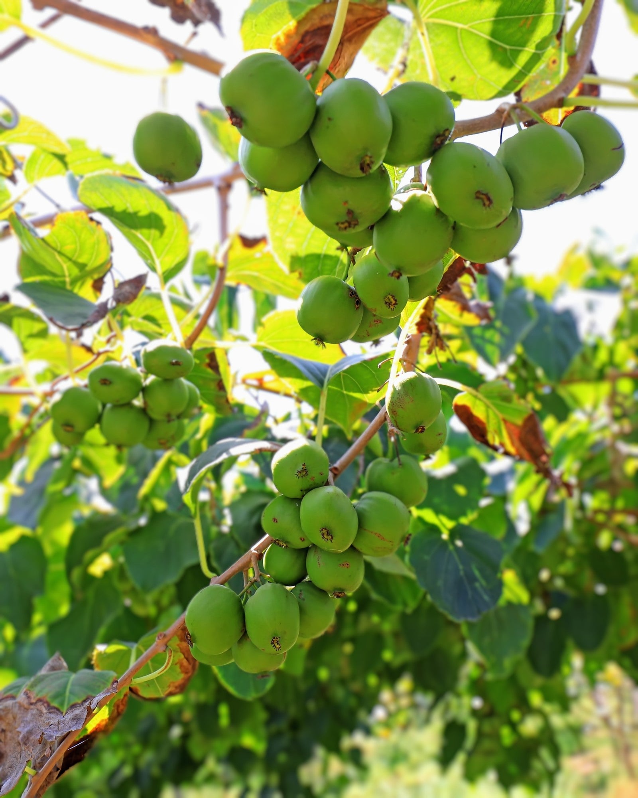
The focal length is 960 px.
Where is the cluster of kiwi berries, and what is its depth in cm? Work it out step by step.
Pixel: (414, 211)
Opposite edges: (239, 160), (609, 176)
Size in pixels = √((609 - 239)² + (176 - 160)²) = 370 px
True size ≈ 10.4 cm
Distance from the camera = focal length · true size / size in pixels = 960 · 10.4 / 370 = 27.0 cm
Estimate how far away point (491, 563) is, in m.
0.441
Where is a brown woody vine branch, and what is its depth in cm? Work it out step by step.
Pixel: (217, 579)
Opposite edges: (23, 796), (418, 336)
Size in pixels = √((418 - 23)² + (796 - 336)²) = 606 px
True size ≈ 20.3 cm
Distance from the camera = focal length · true size / size in pixels = 960 · 20.3 / 606 = 32.2 cm
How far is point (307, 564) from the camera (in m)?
0.309
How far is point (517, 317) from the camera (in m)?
0.627
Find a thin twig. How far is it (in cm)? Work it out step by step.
Pixel: (219, 271)
Opposite edges: (189, 348), (230, 183)
Size in pixels = √((230 - 189)² + (348 - 183)²) = 170 px
True size ≈ 8.4 cm
Distance from the camera = focal length · true size / size in pixels = 960 · 8.4 / 170 = 47.4 cm
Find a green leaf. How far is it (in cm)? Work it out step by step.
Pixel: (341, 383)
Opposite edges: (264, 359), (381, 392)
Size in pixels = √((381 - 264)² + (392 - 359)²) = 122 px
True size ≈ 5.0 cm
Distance from the camera = focal length · true size / size in pixels = 960 · 5.0 / 122 = 39.3 cm
